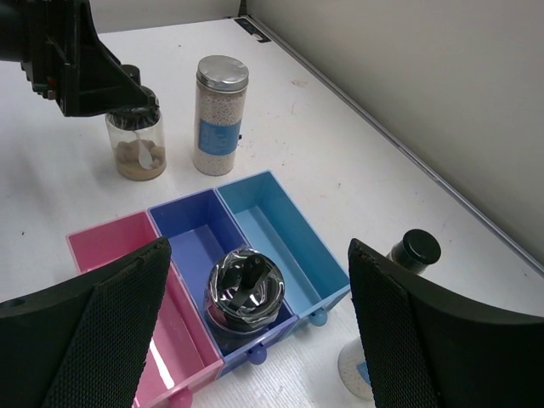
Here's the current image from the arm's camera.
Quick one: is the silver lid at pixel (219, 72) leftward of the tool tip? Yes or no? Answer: Yes.
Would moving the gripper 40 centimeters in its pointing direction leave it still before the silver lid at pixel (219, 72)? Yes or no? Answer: No.
